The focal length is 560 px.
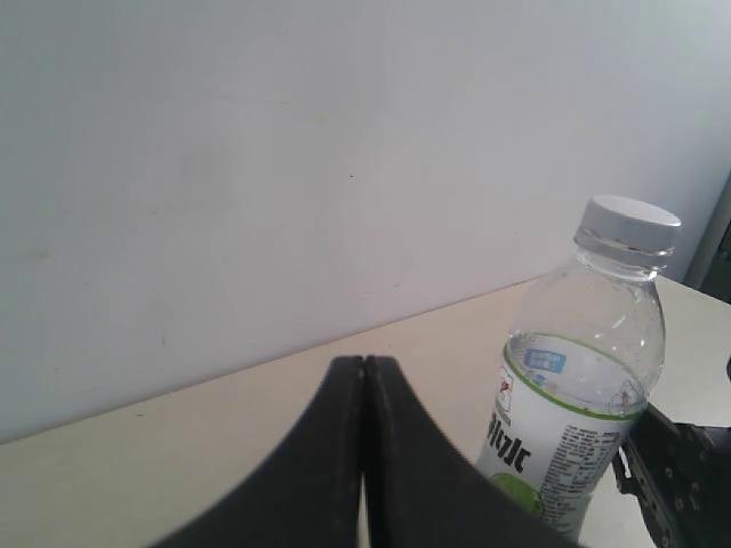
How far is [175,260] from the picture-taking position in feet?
1.277

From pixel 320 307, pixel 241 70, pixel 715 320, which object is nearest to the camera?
pixel 241 70

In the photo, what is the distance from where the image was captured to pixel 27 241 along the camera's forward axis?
32.0 cm

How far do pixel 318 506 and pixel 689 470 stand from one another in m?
0.296

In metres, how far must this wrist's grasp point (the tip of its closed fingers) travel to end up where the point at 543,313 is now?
0.176

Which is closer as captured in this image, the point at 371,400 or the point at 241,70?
the point at 371,400

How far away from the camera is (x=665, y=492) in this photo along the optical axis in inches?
12.11

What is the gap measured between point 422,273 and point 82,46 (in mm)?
389

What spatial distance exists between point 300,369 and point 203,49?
27.1 cm

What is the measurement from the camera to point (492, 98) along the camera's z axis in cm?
55.6

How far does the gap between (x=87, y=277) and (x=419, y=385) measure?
0.287m

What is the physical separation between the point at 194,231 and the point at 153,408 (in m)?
0.133

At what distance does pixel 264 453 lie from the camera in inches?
15.21

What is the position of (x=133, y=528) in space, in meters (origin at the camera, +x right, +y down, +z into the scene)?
(-0.128, 0.155, 0.316)

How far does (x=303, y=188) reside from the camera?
0.440m

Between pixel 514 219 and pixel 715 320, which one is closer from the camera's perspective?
pixel 514 219

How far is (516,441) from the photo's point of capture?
0.926ft

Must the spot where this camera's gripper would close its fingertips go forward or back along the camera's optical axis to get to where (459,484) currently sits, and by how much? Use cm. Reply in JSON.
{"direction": "back", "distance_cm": 4.8}

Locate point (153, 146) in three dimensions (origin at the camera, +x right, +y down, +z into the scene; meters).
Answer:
(-0.128, -0.063, 0.347)

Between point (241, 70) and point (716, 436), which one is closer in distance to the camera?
point (716, 436)

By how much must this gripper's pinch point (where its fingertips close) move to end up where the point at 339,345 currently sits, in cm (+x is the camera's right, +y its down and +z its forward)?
(-2.4, 6.0, 41.7)

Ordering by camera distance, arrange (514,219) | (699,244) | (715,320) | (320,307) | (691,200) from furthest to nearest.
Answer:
(699,244) > (691,200) > (715,320) > (514,219) > (320,307)

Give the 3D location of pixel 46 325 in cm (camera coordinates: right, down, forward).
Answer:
(-19.3, 4.7, 34.7)

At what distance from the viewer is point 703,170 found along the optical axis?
1105mm

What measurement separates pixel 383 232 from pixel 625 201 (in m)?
0.277

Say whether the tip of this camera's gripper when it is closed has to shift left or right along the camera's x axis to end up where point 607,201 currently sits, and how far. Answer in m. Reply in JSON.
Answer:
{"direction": "right", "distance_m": 0.112}

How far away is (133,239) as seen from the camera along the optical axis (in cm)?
36.2
